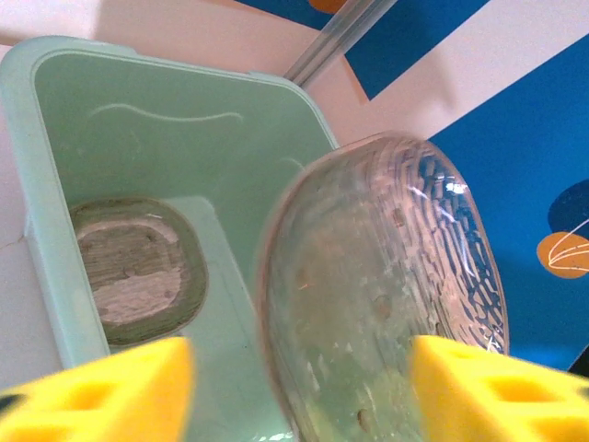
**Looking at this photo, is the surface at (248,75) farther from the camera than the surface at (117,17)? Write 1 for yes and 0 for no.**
0

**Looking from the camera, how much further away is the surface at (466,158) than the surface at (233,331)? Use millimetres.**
It's 117 mm farther away.

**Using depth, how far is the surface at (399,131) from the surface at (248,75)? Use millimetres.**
Best guess: 347 mm.

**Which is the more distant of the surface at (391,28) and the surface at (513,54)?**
It would be the surface at (391,28).

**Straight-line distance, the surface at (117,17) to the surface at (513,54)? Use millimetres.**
498 mm

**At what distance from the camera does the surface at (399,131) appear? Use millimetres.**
582 mm or so.

